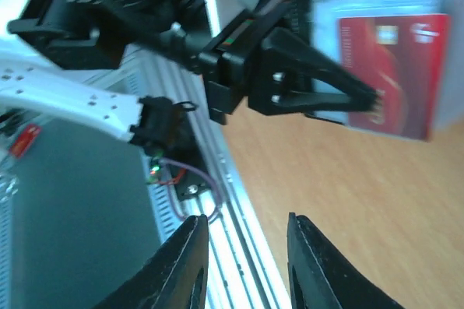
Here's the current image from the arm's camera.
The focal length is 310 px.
How far forward until the jaws are level with the reddish card located at (x=394, y=54)?
A. 0.10 m B. 0.16 m
=> A
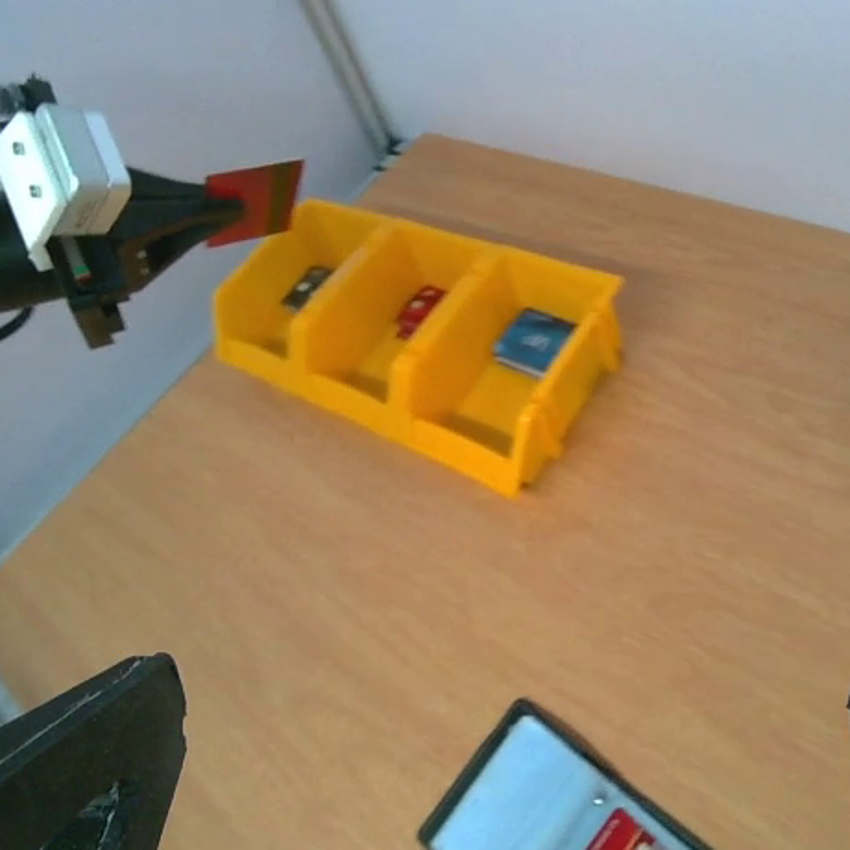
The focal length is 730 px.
How far forward until the jaws are level with the red VIP card located at (x=267, y=189)?
A. 0.17 m B. 0.24 m C. 0.35 m
=> C
